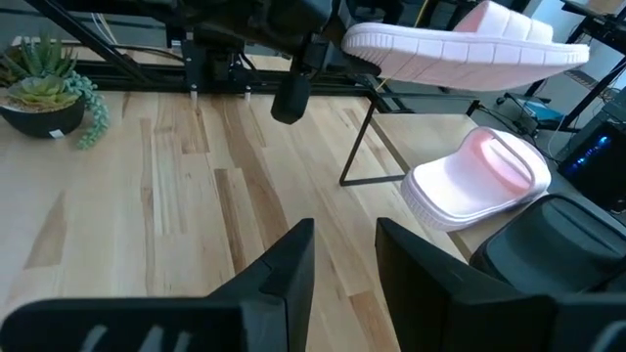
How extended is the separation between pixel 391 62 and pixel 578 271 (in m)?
0.272

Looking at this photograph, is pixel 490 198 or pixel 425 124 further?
pixel 425 124

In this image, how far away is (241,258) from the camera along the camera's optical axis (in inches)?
16.11

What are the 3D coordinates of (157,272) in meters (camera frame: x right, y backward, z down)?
(-0.190, -0.370, 0.112)

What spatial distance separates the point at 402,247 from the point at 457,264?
0.014 metres

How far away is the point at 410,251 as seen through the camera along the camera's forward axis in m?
0.079

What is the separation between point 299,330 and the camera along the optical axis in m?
0.075

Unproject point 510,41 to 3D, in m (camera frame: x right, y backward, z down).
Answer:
(0.184, -0.305, -0.131)

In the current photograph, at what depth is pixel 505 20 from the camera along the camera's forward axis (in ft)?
1.040

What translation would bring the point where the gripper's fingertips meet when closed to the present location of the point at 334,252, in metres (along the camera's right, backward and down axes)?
(0.010, -0.343, 0.089)

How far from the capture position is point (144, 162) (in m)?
0.480

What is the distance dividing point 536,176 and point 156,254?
0.458 meters

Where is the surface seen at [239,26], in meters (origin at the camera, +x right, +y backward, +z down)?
(-0.079, -0.309, -0.147)

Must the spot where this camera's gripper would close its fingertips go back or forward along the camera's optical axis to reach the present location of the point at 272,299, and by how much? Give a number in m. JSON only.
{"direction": "back", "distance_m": 0.053}

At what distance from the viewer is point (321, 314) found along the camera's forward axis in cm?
38.4

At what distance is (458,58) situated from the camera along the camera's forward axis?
319 millimetres

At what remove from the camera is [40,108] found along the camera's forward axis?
42.1 centimetres

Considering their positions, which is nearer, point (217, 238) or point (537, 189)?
point (537, 189)

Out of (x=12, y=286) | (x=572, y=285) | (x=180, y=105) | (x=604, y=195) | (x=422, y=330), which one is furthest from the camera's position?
(x=604, y=195)

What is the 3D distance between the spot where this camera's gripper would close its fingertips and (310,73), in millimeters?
256

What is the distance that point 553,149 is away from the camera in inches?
109.40

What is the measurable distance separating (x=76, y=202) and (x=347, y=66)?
14.99 inches

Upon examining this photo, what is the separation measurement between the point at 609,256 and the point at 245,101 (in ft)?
2.014

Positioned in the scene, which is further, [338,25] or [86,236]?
[86,236]

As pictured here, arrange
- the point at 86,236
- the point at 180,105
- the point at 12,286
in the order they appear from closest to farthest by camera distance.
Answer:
the point at 12,286, the point at 86,236, the point at 180,105

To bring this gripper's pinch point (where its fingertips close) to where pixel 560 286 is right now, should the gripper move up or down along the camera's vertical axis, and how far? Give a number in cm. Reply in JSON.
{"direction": "down", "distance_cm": 7.9}

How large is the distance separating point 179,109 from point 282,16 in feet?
1.232
